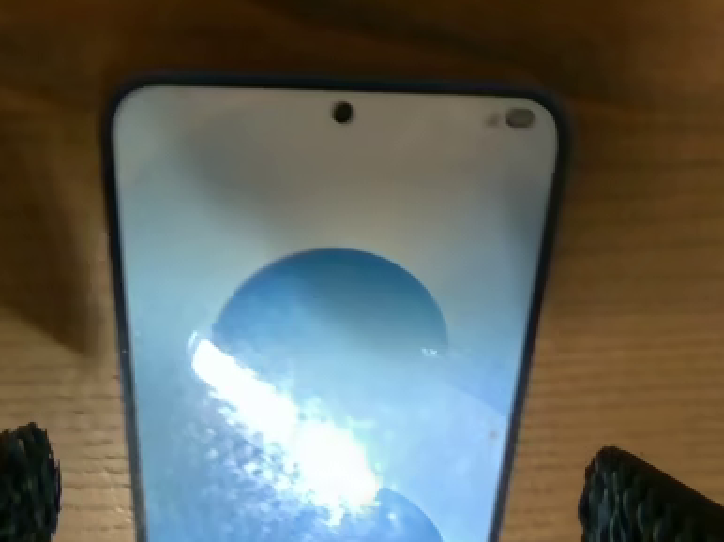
Tell me how far into the scene the phone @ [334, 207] sits, measured from the camera. Roughly is fine.
10 centimeters
Gripper frame: the phone's up/down offset from the tool axis? Roughly is fine.
Up by 4 centimeters
